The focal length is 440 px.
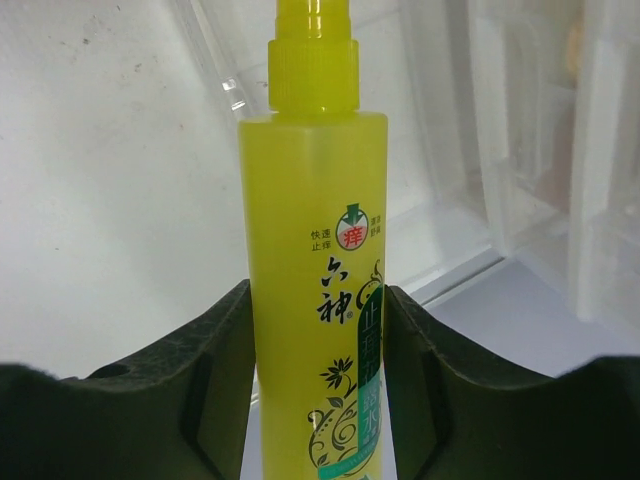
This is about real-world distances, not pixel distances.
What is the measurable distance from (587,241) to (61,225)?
0.282 meters

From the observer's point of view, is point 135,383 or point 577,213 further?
point 577,213

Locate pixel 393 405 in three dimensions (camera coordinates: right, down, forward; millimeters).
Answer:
(20, 46, 119)

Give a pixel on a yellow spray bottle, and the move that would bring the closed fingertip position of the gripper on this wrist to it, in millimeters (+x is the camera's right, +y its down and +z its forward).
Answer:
(317, 190), offset (0, -31, -39)

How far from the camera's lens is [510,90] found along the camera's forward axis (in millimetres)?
214

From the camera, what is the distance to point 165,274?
0.945 ft

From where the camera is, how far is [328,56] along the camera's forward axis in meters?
0.109

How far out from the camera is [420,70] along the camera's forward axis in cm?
27.8

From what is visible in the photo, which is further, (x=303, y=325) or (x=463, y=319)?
(x=463, y=319)

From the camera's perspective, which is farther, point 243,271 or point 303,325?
point 243,271

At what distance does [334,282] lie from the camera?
119mm

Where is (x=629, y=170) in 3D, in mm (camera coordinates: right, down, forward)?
(128, -29, 175)

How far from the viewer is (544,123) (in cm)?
21.4

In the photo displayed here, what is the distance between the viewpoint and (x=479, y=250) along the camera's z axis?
1.277 feet

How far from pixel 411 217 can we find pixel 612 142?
17.4 cm

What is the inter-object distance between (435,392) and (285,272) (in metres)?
0.056

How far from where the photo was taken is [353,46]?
11.3 cm

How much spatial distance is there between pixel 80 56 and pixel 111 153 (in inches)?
1.97

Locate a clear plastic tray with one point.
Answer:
[608,150]
